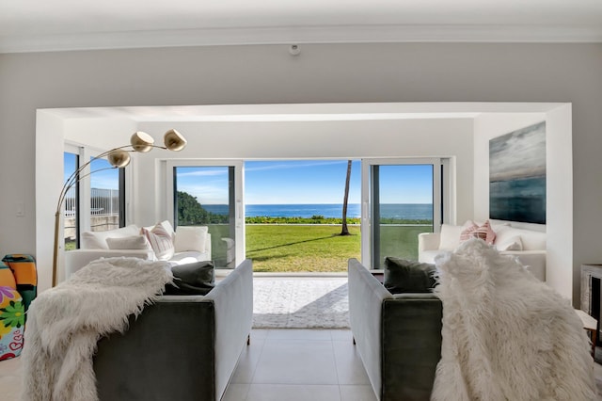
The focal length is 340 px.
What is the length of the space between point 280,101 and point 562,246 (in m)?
2.75

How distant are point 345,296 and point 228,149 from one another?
9.25ft

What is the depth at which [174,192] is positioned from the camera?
5.46 metres

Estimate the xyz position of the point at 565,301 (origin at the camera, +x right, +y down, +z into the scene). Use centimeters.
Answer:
(132, 50, 167)

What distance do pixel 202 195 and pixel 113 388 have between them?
13.1 ft

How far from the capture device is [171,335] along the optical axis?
161cm

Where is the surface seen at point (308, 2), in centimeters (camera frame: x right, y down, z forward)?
(5, -144, 243)

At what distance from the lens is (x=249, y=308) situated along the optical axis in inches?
102

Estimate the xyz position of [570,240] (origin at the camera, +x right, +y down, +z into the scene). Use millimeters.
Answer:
(2276, 338, 2834)

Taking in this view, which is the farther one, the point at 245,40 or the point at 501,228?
the point at 501,228

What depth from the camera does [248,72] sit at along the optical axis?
288 centimetres

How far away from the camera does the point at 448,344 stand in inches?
61.9

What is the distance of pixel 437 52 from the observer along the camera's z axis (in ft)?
9.29

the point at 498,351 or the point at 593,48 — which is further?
the point at 593,48

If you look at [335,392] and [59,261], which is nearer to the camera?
[335,392]

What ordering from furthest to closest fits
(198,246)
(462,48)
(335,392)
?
(198,246) → (462,48) → (335,392)

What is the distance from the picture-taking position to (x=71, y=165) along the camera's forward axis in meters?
4.04

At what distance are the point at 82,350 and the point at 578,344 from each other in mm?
2325

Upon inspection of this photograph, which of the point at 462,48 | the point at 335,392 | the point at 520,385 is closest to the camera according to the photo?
the point at 520,385

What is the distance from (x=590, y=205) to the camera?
111 inches

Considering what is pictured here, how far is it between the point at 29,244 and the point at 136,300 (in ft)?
6.99

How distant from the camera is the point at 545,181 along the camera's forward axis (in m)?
3.55

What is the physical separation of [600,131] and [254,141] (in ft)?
13.2
